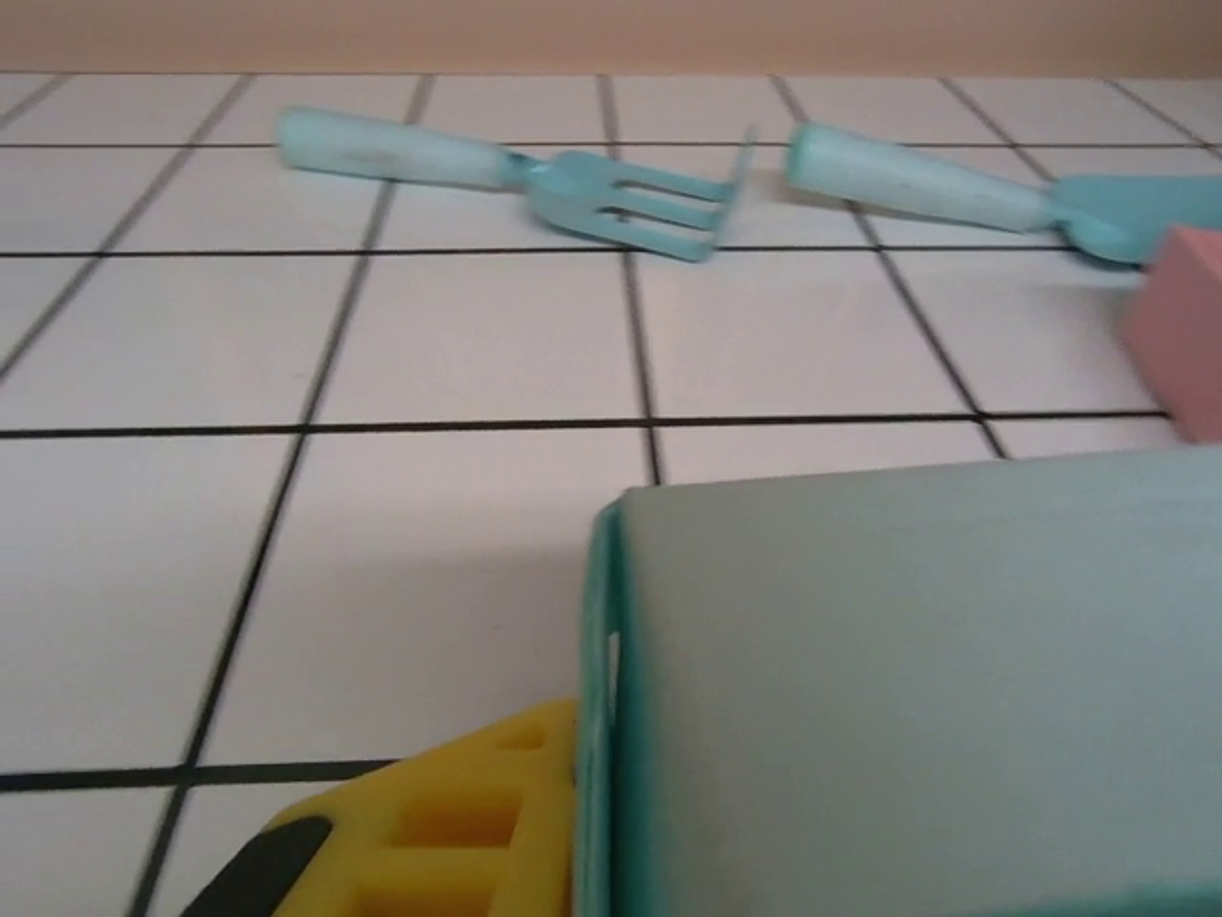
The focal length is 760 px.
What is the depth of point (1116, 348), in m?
0.252
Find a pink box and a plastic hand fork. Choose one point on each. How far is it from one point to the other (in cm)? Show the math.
Pink box: at (1173, 323), depth ≈ 22.5 cm
Plastic hand fork: at (604, 199), depth ≈ 30.9 cm
Offset in the image plane ≈ 18.4 cm
Depth offset = 30.9 − 22.5 = 8.4 cm
Distance = √(offset in the image plane² + depth offset²) = √(18.4² + 8.4²) = 20.2 cm
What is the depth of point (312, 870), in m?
0.057
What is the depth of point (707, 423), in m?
0.222
